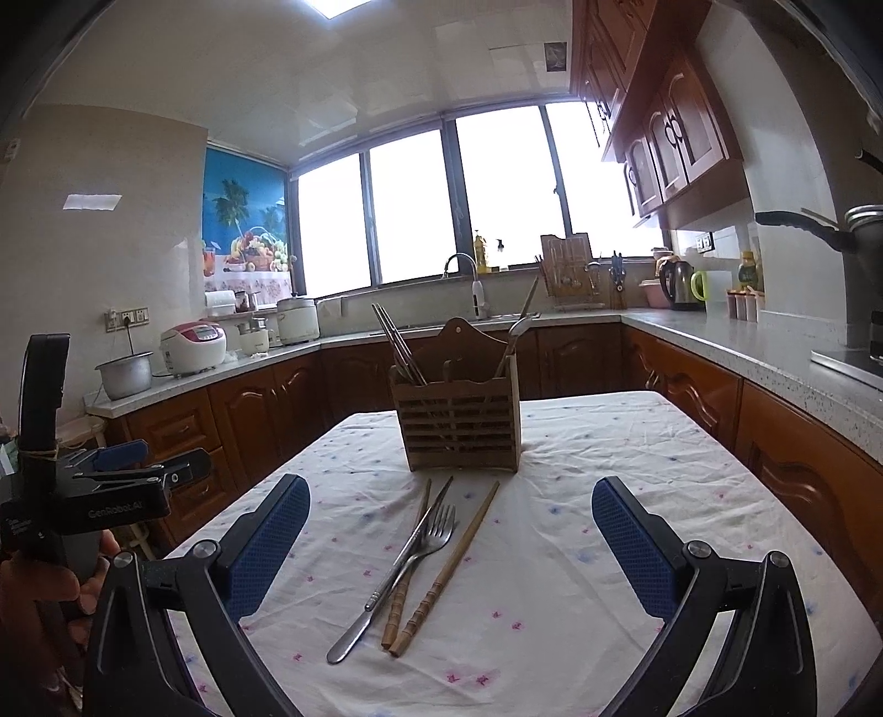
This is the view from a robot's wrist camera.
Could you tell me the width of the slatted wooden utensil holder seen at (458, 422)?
It's about 0.150 m across.

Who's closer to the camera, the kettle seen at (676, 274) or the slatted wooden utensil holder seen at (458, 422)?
That's the slatted wooden utensil holder.

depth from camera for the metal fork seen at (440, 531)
That's 0.295 m.

